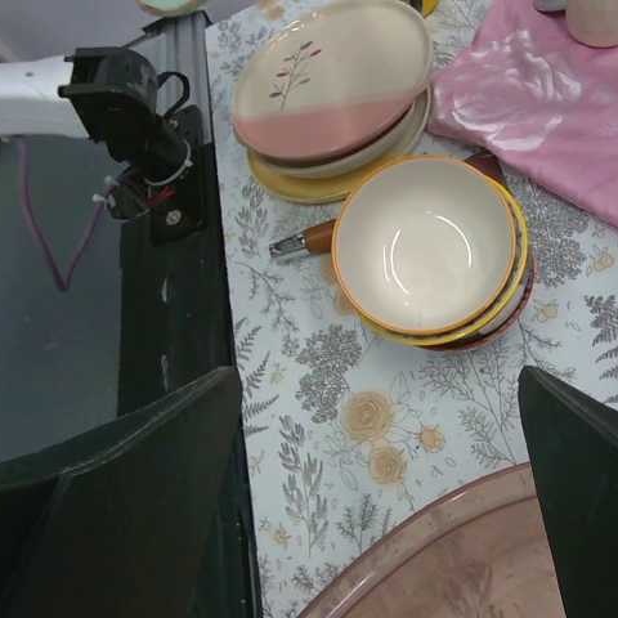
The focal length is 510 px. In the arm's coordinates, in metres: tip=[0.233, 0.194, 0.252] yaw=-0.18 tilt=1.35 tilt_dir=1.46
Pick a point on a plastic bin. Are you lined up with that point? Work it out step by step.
Plastic bin: at (466, 567)
Going straight down, the gripper lands at: (475, 489)
Error right in the picture ≈ -0.009 m
Error up in the picture ≈ -0.049 m
Picture right, in the arm's axes = (cos(yaw), sin(yaw)) = (cos(-0.18), sin(-0.18)) = (0.984, -0.179)
Picture up, in the arm's axes = (-sin(yaw), cos(yaw)) = (0.179, 0.984)
Move = error right · picture right + error up · picture up = -0.009 · (0.984, -0.179) + (-0.049) · (0.179, 0.984) = (-0.018, -0.047) m
Goal = tip + move = (0.233, 0.194) + (-0.018, -0.047) = (0.215, 0.147) m
Distance to move = √((-0.018)² + (-0.047)²) = 0.050 m
Lined up (within 0.02 m)? 0.050 ≥ 0.02, so no
